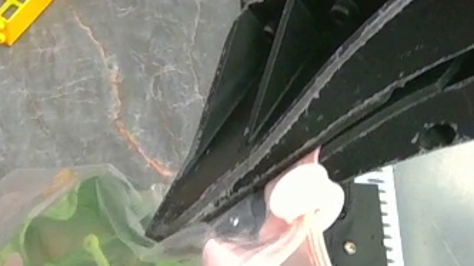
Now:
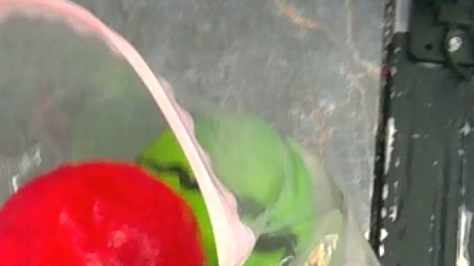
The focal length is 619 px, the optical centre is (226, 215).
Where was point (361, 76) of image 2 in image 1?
hidden
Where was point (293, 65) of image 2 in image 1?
hidden
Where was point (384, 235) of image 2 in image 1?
out of view
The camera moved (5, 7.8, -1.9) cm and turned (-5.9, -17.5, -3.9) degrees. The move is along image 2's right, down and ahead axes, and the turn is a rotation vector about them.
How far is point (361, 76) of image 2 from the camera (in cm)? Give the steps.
Match in image 1: hidden, so can't triangulate
Depth by eye: about 50.4 cm
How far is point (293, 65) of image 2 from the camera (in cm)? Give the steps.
Match in image 1: hidden, so can't triangulate
Depth by eye: about 50.6 cm
